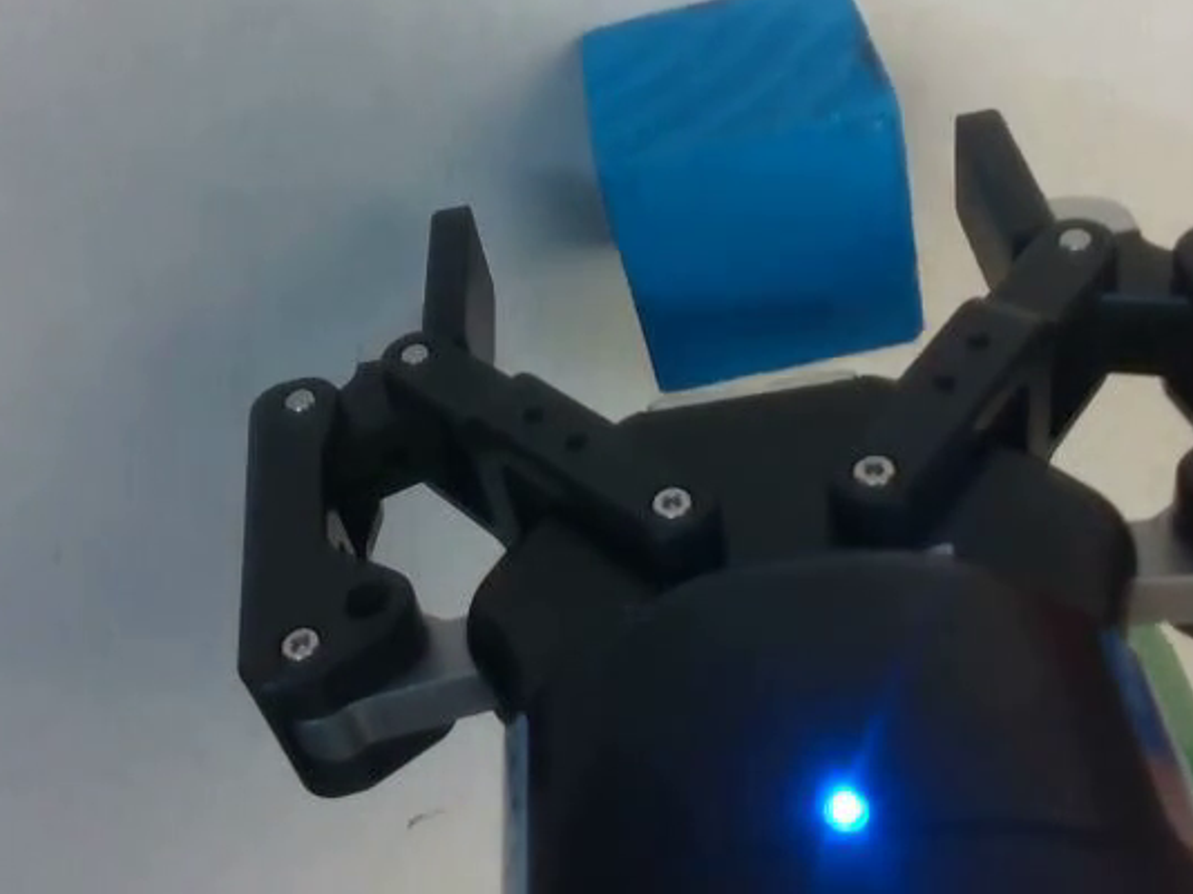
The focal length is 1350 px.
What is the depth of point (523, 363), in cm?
31.0
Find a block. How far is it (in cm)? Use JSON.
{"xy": [742, 112], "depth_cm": 21.6}
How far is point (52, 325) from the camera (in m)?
0.301
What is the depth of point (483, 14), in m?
0.255
